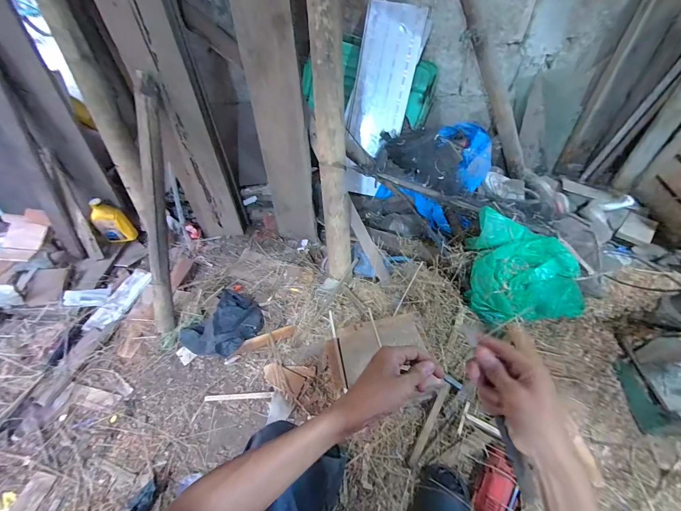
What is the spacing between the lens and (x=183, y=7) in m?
0.967

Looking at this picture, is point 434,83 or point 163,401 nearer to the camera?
point 163,401

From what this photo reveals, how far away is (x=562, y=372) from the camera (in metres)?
0.834

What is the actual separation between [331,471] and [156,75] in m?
1.228

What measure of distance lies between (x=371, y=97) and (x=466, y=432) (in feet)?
3.882

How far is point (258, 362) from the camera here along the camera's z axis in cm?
94.5

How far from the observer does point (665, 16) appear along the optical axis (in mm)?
1022

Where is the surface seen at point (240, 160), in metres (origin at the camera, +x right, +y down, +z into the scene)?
(-0.464, -0.442, 1.407)

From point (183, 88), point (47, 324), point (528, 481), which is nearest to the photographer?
point (528, 481)

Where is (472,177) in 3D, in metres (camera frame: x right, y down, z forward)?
(0.516, -0.306, 1.185)

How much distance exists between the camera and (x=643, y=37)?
1.068 meters

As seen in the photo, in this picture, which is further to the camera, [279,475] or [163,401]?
[163,401]

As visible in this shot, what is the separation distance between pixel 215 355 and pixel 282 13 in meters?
1.010

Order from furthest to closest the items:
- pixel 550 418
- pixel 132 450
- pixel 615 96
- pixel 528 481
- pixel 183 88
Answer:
pixel 615 96
pixel 183 88
pixel 132 450
pixel 528 481
pixel 550 418

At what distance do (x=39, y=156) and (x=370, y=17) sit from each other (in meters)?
1.308

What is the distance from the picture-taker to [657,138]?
1158 mm

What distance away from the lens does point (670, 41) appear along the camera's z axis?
41.84 inches

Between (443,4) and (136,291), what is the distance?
60.15 inches

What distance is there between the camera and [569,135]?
1.351 metres

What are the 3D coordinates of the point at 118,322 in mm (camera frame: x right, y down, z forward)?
(-780, 236, 1059)

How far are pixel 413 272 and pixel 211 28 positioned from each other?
1162mm

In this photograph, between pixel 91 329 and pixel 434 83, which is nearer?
pixel 91 329

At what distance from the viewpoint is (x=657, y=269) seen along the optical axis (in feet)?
3.406
